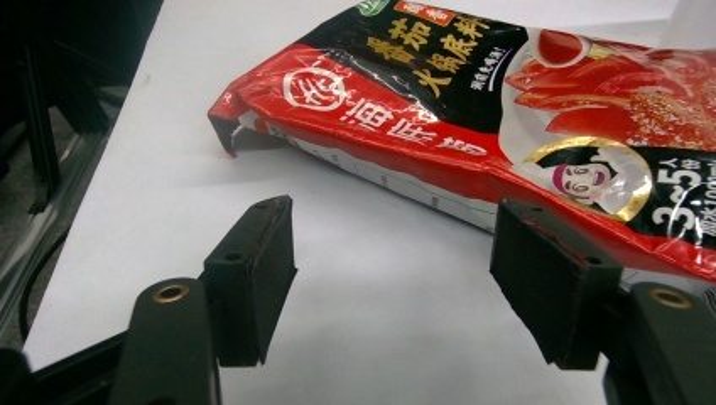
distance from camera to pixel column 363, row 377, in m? 0.109 m
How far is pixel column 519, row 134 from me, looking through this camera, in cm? 14.4 cm
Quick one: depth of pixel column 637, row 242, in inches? 4.1 in
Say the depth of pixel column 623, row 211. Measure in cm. 11.0 cm
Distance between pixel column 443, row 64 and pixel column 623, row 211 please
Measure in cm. 10.7 cm
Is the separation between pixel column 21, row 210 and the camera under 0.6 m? No
